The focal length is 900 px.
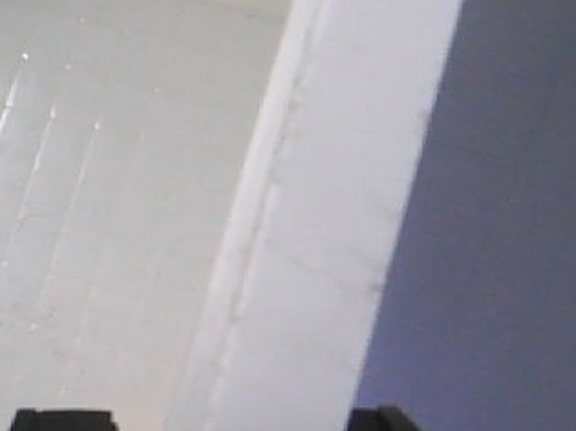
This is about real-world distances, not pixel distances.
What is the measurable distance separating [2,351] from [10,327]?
1.5 cm

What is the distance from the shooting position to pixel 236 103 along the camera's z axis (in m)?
0.603

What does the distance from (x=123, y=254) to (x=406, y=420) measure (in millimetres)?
455

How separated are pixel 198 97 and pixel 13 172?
0.132 metres

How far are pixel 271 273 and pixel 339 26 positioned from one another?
0.027 metres

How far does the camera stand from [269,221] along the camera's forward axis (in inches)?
3.55

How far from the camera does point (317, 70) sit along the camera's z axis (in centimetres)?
9.5

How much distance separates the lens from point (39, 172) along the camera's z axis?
57.7 cm

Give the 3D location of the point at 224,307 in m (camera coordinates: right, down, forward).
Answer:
(-0.006, 0.009, 0.090)

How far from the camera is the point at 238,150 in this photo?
609 mm

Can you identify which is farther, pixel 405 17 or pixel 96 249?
pixel 96 249

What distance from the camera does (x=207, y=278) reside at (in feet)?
1.878

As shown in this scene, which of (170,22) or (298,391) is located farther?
(170,22)

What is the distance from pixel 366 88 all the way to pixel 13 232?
496 millimetres

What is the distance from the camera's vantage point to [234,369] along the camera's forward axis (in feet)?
0.285

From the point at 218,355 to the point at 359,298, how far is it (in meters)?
0.015

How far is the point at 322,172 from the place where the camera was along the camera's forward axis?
0.092m

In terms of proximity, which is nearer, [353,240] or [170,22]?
[353,240]

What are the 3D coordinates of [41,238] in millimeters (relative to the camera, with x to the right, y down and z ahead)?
(-153, 14, 549)

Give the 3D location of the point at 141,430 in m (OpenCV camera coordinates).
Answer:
(-0.087, 0.128, 0.530)

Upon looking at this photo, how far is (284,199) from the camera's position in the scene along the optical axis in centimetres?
9.1
